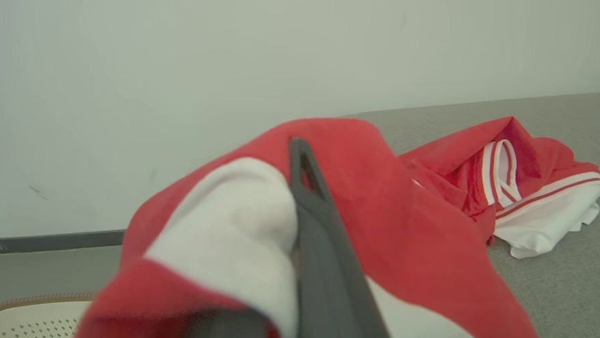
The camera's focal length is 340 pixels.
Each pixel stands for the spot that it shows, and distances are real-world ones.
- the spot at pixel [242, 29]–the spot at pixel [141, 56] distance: 18 cm
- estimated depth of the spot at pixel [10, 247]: 76 cm
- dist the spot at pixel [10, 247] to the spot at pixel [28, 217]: 12 cm
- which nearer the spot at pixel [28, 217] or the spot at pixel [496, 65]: The spot at pixel [496, 65]
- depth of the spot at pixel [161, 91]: 58 cm
